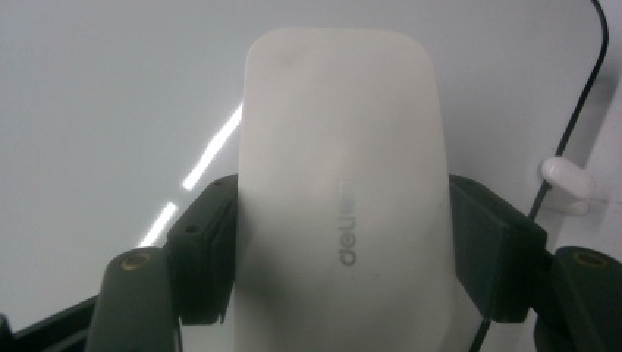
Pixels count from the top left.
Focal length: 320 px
* **depth reading for the eraser near x=341, y=182:** 0.090 metres
* **depth reading for point x=270, y=144:** 0.093 metres
* **depth reading for point x=547, y=294:** 0.064 metres
* **depth reading for point x=508, y=93:** 0.145 metres
* **depth reading for point x=437, y=104:** 0.099 metres
* **depth reading for point x=206, y=316:** 0.072 metres
* **dist the eraser near x=341, y=182 to point x=437, y=104:** 0.040 metres
